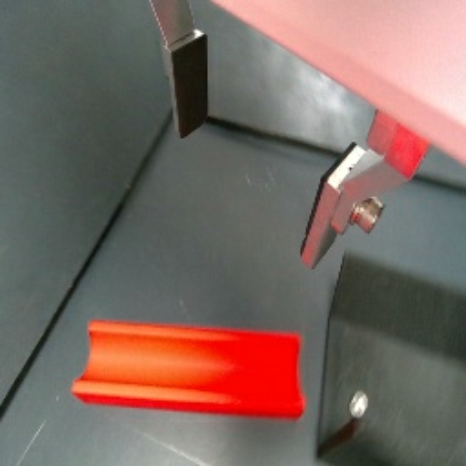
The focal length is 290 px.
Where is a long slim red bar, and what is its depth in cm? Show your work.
Location: (128, 364)
Opposite edges: (88, 362), (296, 376)
Size in the image = √((296 - 88)² + (376 - 362)²) = 208 px
Physical size ≈ 14.6 cm
Depth = focal length × physical size / size in the image = 290 × 14.6 / 208 = 20.4 cm
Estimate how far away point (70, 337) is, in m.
0.222
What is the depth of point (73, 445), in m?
0.188
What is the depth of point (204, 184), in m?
0.297
